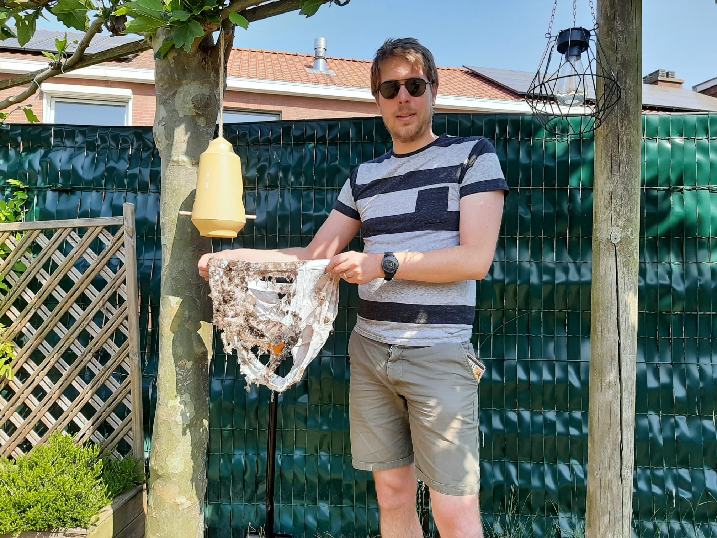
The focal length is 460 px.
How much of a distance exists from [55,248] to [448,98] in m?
7.50

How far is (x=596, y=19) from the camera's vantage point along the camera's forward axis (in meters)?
1.57

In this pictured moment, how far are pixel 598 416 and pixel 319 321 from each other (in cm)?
102

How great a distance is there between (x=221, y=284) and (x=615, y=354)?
135cm

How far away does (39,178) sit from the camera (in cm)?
253

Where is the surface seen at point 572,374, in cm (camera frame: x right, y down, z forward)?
(106, 52, 227)

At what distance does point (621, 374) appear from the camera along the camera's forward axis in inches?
61.2

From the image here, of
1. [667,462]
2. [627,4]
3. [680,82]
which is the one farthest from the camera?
[680,82]

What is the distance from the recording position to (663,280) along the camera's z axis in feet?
7.35

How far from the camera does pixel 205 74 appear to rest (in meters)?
1.65

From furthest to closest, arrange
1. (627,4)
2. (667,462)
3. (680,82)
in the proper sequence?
(680,82) > (667,462) > (627,4)

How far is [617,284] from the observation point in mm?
1557

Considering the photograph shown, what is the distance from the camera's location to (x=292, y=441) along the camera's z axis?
2359 millimetres

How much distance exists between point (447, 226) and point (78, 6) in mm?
1658

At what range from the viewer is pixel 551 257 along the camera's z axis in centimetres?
229

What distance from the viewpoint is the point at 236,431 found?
2.39m

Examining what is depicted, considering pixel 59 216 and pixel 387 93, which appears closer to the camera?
pixel 387 93

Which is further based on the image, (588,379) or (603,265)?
(588,379)

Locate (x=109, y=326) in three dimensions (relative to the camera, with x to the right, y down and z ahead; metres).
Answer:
(-1.28, 0.29, 2.35)

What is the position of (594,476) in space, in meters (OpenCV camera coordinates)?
(0.82, 0.72, 1.60)

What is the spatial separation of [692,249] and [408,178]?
158cm

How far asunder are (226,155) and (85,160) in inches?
59.4

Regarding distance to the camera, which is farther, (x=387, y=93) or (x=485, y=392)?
(x=485, y=392)
